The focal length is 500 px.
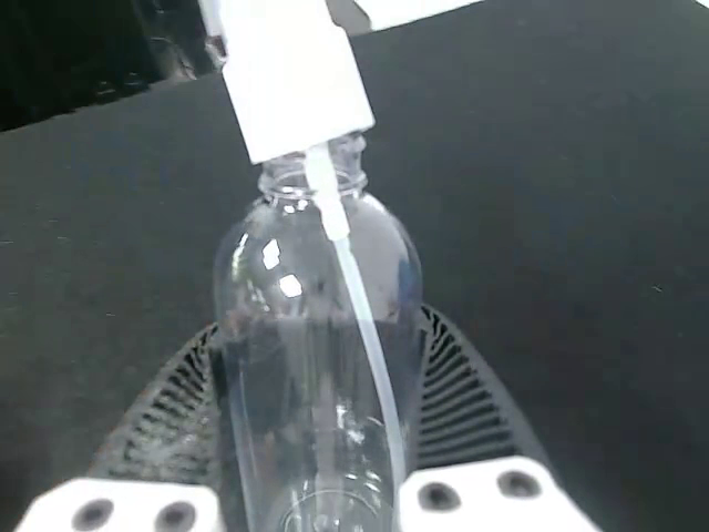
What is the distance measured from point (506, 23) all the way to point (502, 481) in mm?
367

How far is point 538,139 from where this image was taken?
1.002 ft

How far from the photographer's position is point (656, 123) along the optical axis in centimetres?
30.7

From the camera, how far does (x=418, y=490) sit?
0.302ft

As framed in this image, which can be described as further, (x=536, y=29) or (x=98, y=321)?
(x=536, y=29)

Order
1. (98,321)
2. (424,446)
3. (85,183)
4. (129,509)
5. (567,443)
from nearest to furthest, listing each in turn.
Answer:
(129,509)
(424,446)
(567,443)
(98,321)
(85,183)

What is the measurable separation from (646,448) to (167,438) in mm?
184

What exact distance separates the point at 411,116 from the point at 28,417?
266mm

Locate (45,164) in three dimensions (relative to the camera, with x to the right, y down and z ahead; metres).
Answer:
(-0.194, -0.062, 0.325)

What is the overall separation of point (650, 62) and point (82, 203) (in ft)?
1.241

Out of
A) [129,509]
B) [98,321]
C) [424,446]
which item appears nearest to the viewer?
[129,509]

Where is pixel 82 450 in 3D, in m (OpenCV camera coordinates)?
(-0.112, 0.080, 0.214)

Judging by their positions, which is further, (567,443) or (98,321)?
(98,321)

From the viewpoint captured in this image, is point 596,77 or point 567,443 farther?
point 596,77

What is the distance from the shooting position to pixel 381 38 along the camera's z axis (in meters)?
0.377

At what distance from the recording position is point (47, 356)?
24.3 centimetres

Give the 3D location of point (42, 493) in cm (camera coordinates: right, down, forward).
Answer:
(-12.4, 9.5, 20.4)

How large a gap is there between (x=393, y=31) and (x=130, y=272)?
0.855 ft

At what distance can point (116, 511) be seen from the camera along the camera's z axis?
0.289 feet

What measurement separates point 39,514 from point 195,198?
0.227 metres

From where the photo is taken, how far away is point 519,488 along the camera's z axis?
0.096m

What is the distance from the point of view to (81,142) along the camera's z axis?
1.099 feet

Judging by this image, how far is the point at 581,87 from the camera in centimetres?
33.0
